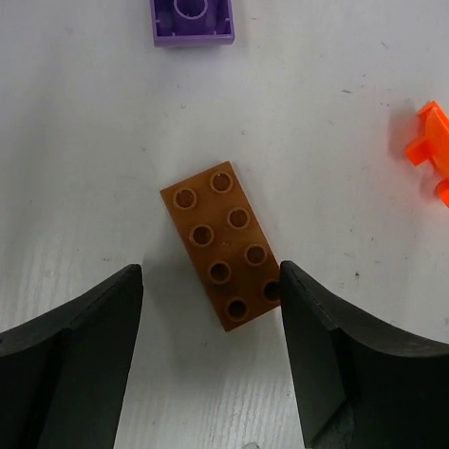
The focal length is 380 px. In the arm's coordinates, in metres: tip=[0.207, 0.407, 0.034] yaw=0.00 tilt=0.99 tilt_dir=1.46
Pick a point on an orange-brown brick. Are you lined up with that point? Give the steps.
Orange-brown brick: pixel (227, 247)
Spot straight below the gripper: (210, 272)
Error right in the picture: about 0.007 m
Error up in the picture: about 0.010 m
Picture right, in the arm's axes = (cos(yaw), sin(yaw)) = (cos(0.00), sin(0.00)) = (1.000, 0.000)
Picture up, in the arm's axes = (-sin(yaw), cos(yaw)) = (0.000, 1.000)
Move = error right * picture right + error up * picture up = 0.007 * (1.000, 0.000) + 0.010 * (0.000, 1.000) = (0.007, 0.010) m
Target = tip + move = (0.207, 0.407) + (0.007, 0.010) = (0.214, 0.417) m
Length of the move = sqrt(0.007^2 + 0.010^2) = 0.012 m
Lined up (within 0.02 m)? 0.012 < 0.02, so yes
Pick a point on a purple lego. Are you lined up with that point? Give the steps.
Purple lego: pixel (187, 19)
Spot straight below the gripper: (210, 272)
Error right in the picture: about -0.010 m
Error up in the picture: about 0.098 m
Picture right, in the arm's axes = (cos(yaw), sin(yaw)) = (cos(0.00), sin(0.00)) = (1.000, 0.000)
Picture up, in the arm's axes = (-sin(yaw), cos(yaw)) = (0.000, 1.000)
Move = error right * picture right + error up * picture up = -0.010 * (1.000, 0.000) + 0.098 * (0.000, 1.000) = (-0.010, 0.098) m
Target = tip + move = (0.207, 0.407) + (-0.010, 0.098) = (0.197, 0.505) m
Length of the move = sqrt((-0.010)^2 + 0.098^2) = 0.099 m
Lined up (within 0.02 m)? 0.099 >= 0.02, so no
